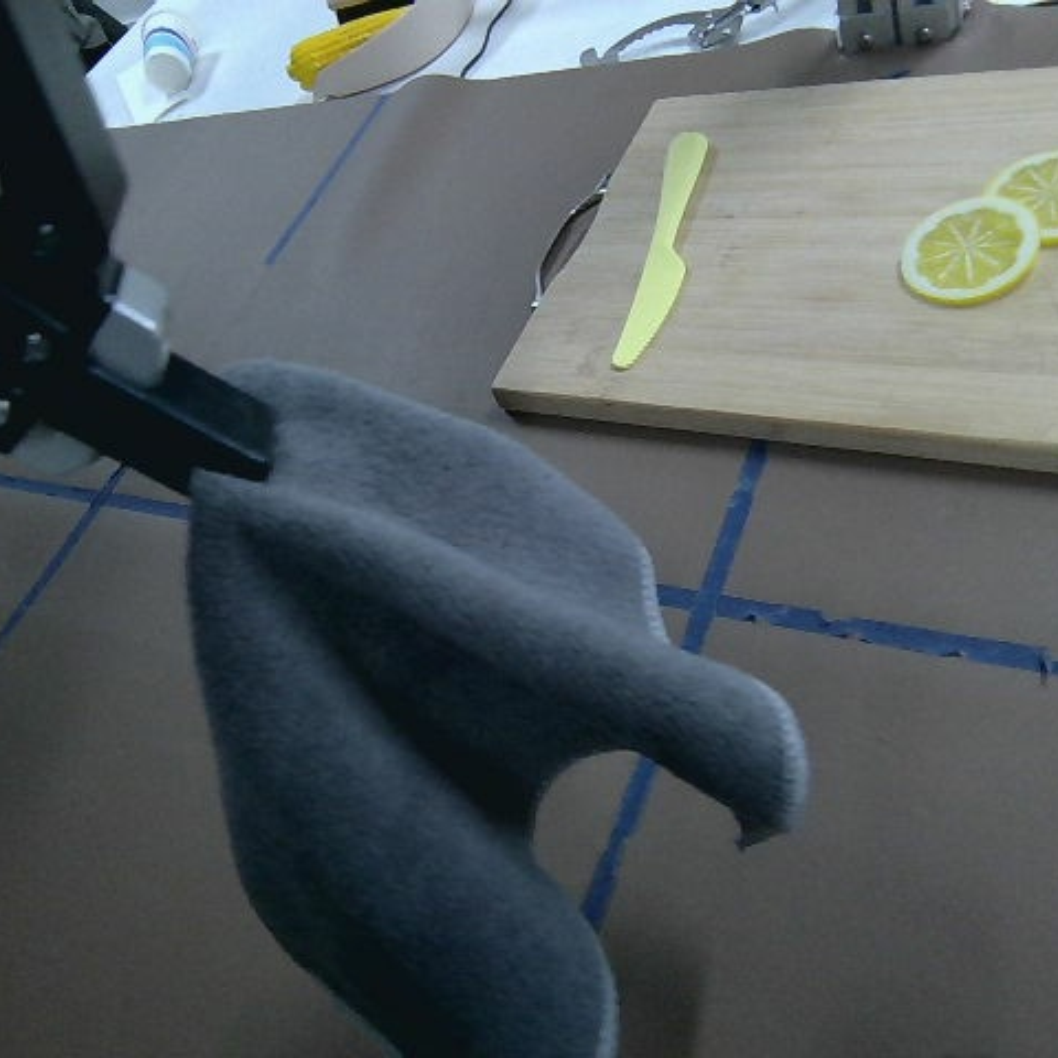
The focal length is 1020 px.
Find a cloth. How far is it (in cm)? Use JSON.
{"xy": [426, 618], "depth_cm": 21.1}
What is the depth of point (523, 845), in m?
0.219
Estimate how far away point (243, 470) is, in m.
0.218
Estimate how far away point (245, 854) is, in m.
0.219
